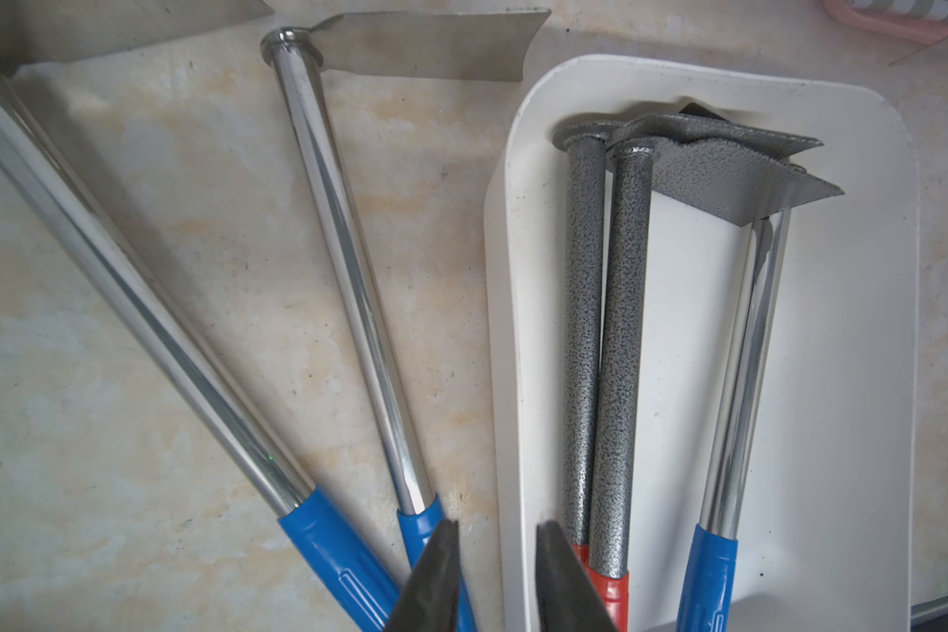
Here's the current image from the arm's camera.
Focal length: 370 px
If this photo were cropped to just its right half, would most of the speckled rough-coated shaft at (x=629, y=156) survive the crop?
Answer: yes
Which way should the camera pan to push the speckled rough-coated shaft at (x=629, y=156) further from the centre of the view, right or left?
Answer: left
If fog creeps into the image from the bottom edge, which of the blade at (x=407, y=44) or the speckled rough-coated shaft at (x=629, y=156) is swallowed first?
Answer: the speckled rough-coated shaft
